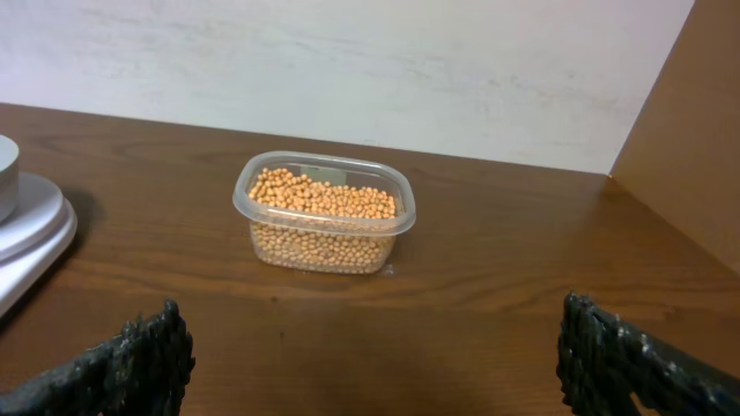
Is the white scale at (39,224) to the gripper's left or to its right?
left
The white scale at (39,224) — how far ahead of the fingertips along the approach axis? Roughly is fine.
approximately 18 centimetres
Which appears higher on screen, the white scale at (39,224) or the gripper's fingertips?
the white scale at (39,224)
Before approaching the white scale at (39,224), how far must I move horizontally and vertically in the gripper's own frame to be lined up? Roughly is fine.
left by 26 centimetres, down by 6 centimetres
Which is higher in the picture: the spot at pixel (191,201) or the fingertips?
the spot at pixel (191,201)
